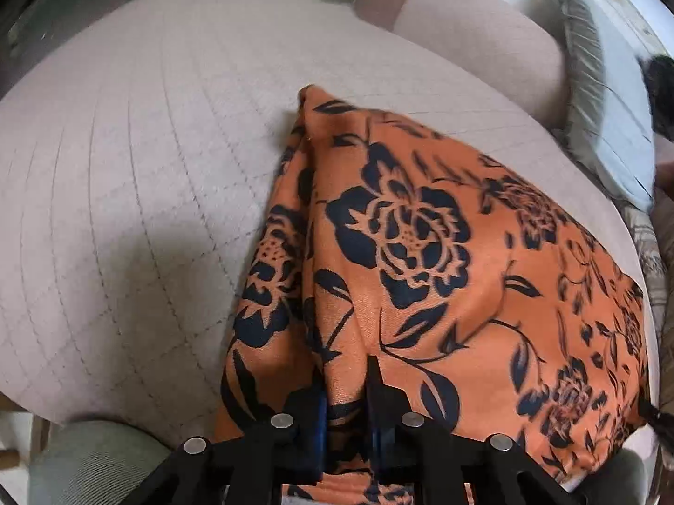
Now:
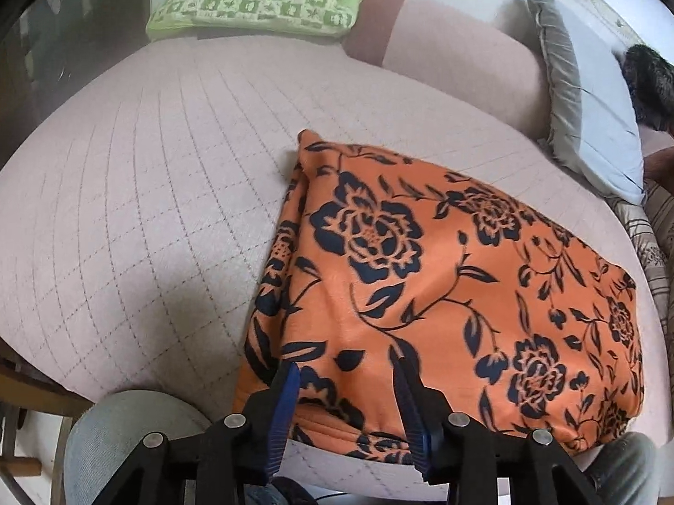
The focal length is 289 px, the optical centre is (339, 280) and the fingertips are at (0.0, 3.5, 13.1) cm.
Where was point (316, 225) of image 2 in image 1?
[336, 221]
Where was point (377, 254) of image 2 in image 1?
[416, 267]
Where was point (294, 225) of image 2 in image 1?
[291, 213]
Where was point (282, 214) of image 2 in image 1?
[273, 194]
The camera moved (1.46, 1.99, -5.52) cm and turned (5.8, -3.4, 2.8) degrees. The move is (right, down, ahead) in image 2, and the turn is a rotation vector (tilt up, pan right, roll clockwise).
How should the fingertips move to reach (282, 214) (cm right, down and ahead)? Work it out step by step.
Match in image 1: (273, 194)
Lens distortion: too large to triangulate
Depth by eye ≈ 21.5 cm
Right of the camera ≈ -4.4 cm
Down from the camera ≈ -5.1 cm
Offset = (right, down, depth) - fingertips = (-4.4, -5.1, 21.5) - (0.0, 3.5, 13.1) = (-4.4, -8.6, 8.4) cm
Would closing now pinch that exact spot? no
